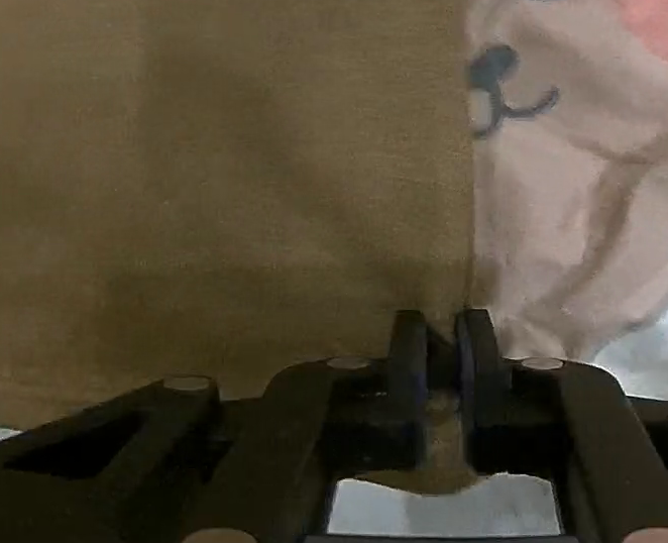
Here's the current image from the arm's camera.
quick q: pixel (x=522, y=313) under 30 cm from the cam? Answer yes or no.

Yes

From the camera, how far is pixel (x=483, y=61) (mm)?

182 mm

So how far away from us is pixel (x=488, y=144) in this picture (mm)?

185 mm

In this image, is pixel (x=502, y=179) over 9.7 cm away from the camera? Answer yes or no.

Yes

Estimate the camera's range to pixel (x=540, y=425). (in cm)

9.5 cm

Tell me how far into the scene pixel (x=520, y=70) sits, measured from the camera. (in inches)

7.0 in

